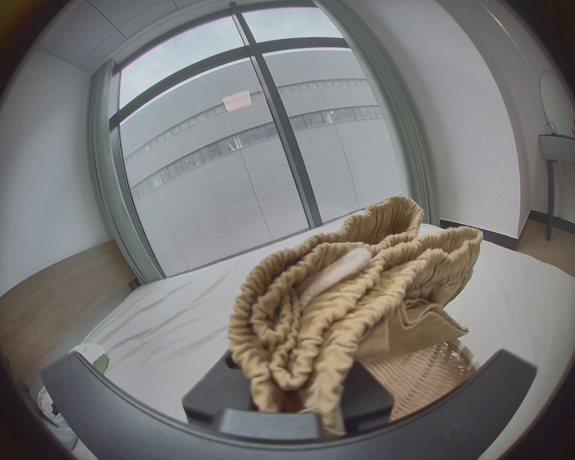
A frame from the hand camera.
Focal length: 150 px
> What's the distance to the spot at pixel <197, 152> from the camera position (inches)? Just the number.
40
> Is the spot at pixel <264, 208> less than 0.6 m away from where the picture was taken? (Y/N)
N
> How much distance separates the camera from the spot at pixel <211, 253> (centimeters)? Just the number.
117
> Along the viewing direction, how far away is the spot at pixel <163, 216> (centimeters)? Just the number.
107
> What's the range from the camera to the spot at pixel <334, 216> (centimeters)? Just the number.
112
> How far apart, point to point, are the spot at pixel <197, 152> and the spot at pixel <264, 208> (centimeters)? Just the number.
69
